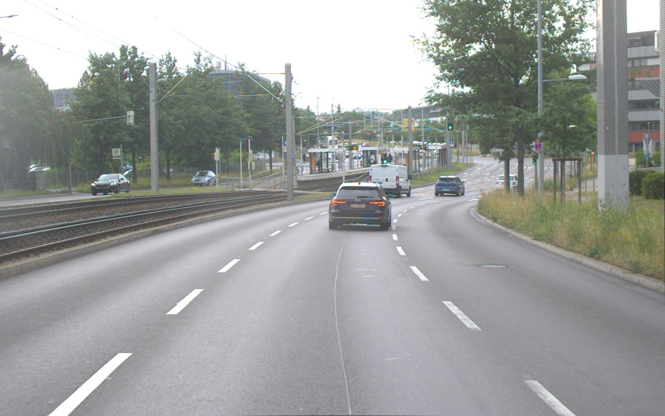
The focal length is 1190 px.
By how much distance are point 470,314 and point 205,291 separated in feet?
13.1

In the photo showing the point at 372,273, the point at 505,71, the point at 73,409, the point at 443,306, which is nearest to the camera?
the point at 73,409

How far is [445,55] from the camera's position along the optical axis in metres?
47.7

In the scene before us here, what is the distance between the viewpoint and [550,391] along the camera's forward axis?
29.1ft

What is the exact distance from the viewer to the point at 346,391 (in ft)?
28.7

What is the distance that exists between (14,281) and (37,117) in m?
62.3

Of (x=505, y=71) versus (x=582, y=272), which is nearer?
(x=582, y=272)

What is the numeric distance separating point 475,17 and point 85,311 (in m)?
33.7

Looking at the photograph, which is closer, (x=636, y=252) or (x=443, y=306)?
(x=443, y=306)

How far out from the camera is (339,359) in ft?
33.8

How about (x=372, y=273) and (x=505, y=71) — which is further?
(x=505, y=71)

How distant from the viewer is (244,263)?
2109 cm

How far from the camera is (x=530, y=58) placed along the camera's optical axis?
155 ft

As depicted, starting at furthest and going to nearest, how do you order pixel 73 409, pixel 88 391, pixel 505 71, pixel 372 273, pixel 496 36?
pixel 505 71
pixel 496 36
pixel 372 273
pixel 88 391
pixel 73 409

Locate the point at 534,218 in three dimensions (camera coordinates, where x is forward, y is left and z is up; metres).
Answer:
(33.05, -5.70, -0.40)

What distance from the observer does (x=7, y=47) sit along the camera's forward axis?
78.1 m

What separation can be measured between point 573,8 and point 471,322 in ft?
123

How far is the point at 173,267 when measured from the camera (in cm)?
1975

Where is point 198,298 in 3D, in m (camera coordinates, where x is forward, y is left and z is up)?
(14.95, 1.66, -1.19)

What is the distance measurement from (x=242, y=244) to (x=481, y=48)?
26.6m

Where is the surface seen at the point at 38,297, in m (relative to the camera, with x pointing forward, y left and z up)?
(14.73, 3.63, -1.16)

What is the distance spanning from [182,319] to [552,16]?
3663 cm

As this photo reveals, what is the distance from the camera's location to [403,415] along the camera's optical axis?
7.87 m
